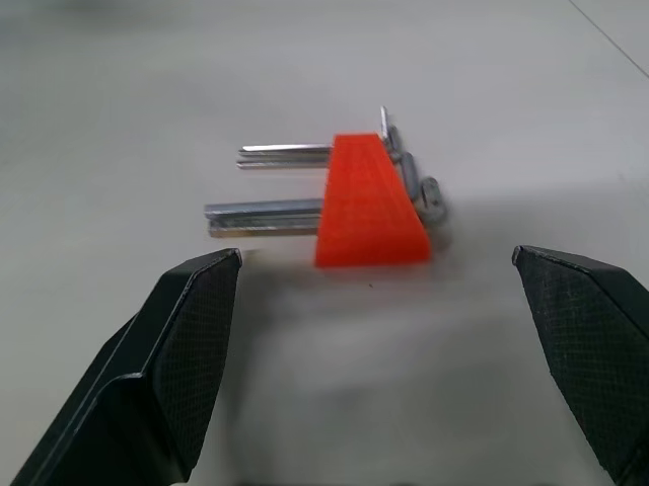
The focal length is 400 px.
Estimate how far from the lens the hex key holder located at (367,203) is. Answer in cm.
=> 10.2cm from the camera.
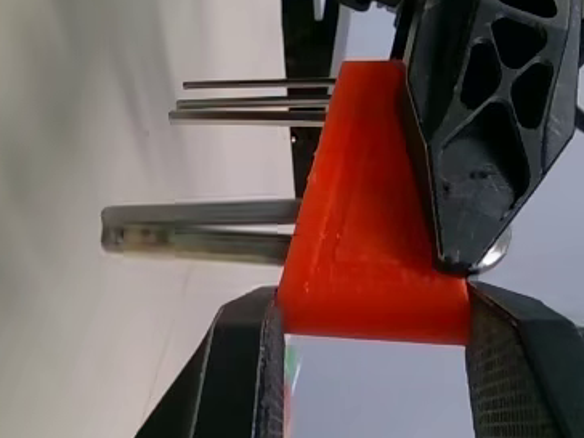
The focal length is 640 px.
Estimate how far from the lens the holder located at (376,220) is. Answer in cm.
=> 9.8cm from the camera.
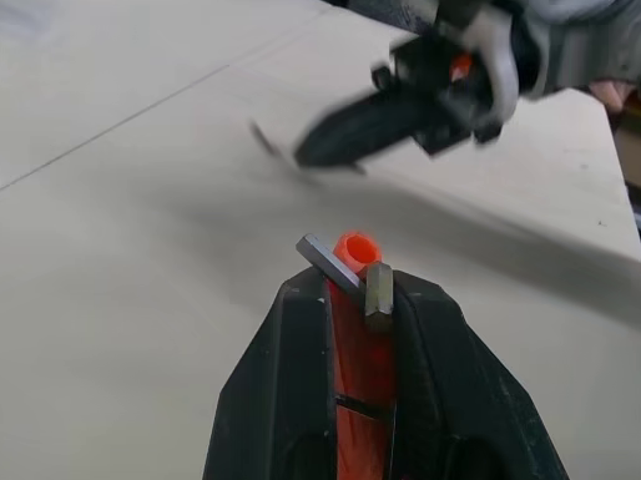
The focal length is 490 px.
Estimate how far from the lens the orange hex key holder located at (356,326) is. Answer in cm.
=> 8.5cm from the camera.
